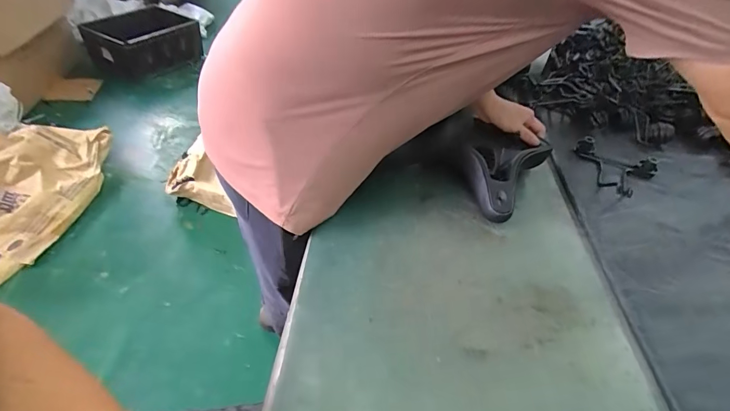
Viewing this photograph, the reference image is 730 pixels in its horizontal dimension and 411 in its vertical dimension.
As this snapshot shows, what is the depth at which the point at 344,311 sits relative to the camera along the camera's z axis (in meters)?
0.54

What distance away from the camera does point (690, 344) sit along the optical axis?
20.67 inches

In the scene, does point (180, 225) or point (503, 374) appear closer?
point (503, 374)

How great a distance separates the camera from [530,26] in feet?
1.62

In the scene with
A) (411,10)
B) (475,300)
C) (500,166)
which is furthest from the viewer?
(500,166)

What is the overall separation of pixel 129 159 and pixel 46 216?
458mm

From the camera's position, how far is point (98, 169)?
4.890ft

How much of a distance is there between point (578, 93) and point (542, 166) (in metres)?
0.26

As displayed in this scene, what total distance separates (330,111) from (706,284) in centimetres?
62.3

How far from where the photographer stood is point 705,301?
0.58m

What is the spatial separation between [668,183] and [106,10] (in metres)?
2.51

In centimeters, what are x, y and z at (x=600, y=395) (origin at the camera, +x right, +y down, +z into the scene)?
(28.6, 23.1, 48.3)

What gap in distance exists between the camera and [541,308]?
572 mm

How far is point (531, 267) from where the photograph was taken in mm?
632

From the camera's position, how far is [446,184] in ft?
2.41

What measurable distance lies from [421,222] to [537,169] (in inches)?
12.15

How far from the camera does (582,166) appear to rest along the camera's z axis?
0.81m

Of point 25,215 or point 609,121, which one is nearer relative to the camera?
point 609,121

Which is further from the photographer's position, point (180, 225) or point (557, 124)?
point (180, 225)

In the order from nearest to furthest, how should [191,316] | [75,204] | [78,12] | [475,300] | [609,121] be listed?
[475,300] → [609,121] → [191,316] → [75,204] → [78,12]

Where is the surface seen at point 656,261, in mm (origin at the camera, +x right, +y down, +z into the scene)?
(463, 90, 632)

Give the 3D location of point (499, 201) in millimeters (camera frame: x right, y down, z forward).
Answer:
(222, -6, 654)

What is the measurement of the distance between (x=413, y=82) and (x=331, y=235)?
0.26 metres
